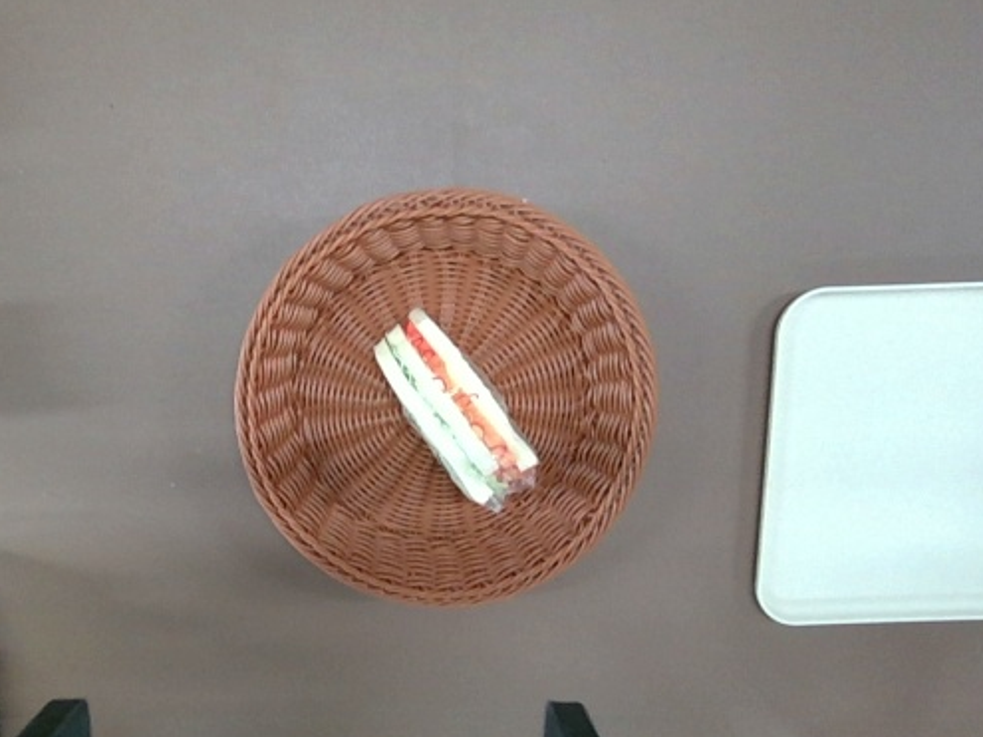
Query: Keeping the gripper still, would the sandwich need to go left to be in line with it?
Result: Yes
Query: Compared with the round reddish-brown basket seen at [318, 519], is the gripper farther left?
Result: No
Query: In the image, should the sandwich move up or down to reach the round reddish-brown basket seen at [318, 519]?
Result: Down
